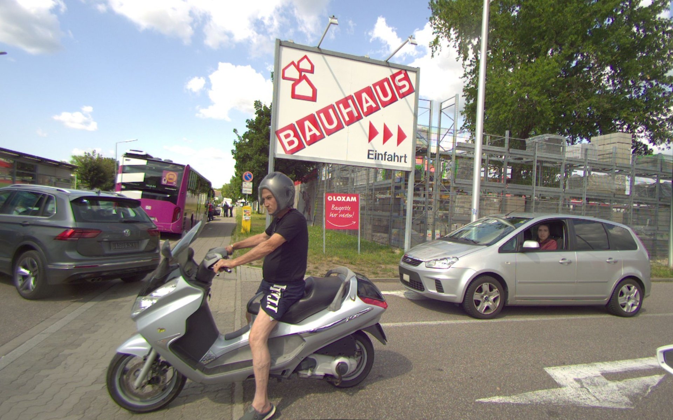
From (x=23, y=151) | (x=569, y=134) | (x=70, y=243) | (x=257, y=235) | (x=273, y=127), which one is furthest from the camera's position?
(x=23, y=151)

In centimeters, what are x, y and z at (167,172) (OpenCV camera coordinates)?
(-688, -155, 1379)

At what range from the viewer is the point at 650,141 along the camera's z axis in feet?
64.6

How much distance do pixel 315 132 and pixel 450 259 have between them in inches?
212

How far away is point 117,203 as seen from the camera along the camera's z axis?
5.62 meters

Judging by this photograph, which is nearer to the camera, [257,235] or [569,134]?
[257,235]

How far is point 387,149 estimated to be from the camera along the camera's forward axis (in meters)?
9.96

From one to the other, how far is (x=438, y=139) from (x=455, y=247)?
6937 mm

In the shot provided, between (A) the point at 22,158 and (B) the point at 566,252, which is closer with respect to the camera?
(B) the point at 566,252

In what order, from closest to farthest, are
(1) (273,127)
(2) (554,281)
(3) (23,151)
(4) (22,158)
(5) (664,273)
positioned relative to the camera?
1. (2) (554,281)
2. (1) (273,127)
3. (5) (664,273)
4. (3) (23,151)
5. (4) (22,158)

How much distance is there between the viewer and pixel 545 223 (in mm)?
5889

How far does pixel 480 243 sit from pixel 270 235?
3.88m

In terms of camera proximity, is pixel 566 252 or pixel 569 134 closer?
pixel 566 252

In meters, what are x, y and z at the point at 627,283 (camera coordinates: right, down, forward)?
(4.79, 1.13, 5.73)

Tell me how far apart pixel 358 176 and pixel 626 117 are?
15117 millimetres

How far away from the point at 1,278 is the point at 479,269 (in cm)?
799

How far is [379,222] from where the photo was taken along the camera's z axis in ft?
43.0

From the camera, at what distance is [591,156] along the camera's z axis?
14238 millimetres

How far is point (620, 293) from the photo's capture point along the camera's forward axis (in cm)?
563

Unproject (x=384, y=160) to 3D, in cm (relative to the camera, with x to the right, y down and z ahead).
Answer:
(131, -144, 994)

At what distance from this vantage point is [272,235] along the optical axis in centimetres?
237

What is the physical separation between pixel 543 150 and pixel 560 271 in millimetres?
10038

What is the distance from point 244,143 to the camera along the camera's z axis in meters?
24.9
